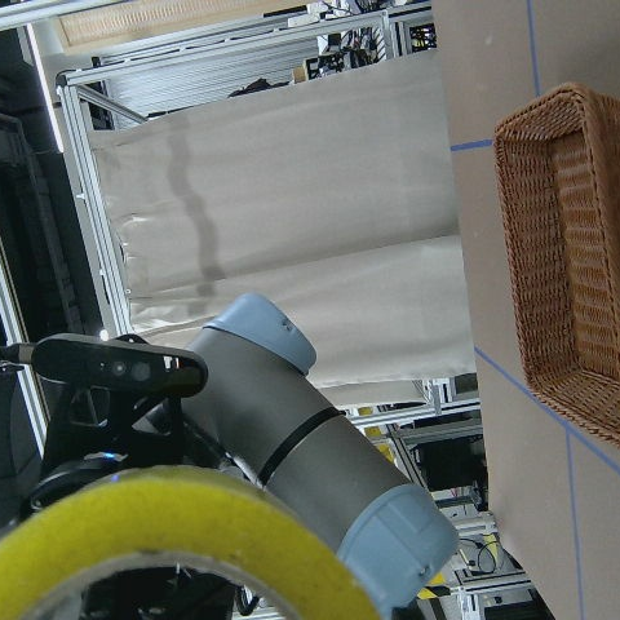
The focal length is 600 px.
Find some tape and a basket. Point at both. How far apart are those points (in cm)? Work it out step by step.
Tape: at (206, 519), depth ≈ 12.4 cm
Basket: at (575, 168), depth ≈ 66.1 cm
Offset across the image ≈ 41.6 cm
Depth offset = 66.1 − 12.4 = 53.7 cm
Distance = √(offset across the image² + depth offset²) = √(41.6² + 53.7²) = 67.9 cm
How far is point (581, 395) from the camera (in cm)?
66.9
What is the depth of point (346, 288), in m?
1.751
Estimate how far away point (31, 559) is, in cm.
12.6
